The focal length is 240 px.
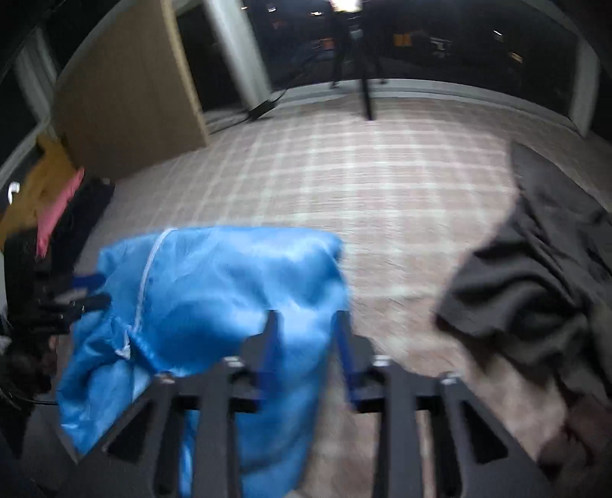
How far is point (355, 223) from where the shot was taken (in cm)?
21.0

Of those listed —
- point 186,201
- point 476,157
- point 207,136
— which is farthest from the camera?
point 207,136

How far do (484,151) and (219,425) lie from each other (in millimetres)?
372

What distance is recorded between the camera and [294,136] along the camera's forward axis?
0.330 metres

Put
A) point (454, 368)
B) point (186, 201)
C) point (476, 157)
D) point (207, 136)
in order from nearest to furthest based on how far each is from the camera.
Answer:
point (454, 368) → point (476, 157) → point (186, 201) → point (207, 136)

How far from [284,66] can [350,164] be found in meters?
0.325

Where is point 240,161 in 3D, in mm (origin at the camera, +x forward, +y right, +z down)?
(328, -100, -145)

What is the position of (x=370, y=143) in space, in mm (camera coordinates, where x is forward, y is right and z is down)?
(277, 86, -149)

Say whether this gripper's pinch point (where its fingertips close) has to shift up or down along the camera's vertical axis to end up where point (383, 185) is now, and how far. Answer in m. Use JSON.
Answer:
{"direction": "up", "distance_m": 0.111}

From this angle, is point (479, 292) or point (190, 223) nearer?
point (479, 292)

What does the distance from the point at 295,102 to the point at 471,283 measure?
461mm

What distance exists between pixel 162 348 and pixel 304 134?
33.3cm

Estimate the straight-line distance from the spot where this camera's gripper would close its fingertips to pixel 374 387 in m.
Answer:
0.065

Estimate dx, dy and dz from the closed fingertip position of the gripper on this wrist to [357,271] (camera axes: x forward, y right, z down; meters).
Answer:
(0.055, 0.040, -0.025)

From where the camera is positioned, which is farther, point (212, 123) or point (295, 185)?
point (212, 123)

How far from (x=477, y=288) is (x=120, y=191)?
2.287 feet

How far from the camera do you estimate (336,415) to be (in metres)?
0.129

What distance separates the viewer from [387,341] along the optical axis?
5.87 inches

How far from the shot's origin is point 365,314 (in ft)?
0.537

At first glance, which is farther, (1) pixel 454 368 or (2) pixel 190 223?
(2) pixel 190 223

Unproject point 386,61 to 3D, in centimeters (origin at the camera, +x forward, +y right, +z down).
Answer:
(33.7, 16.6, -40.1)

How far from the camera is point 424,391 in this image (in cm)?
6.3

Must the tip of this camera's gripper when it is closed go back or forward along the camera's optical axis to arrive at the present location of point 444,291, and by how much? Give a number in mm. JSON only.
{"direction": "forward", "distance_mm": 27}

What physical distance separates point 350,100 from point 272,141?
18.4cm

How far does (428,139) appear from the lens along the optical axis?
0.261 meters

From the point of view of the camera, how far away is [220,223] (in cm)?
25.7

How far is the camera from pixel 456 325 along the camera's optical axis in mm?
138
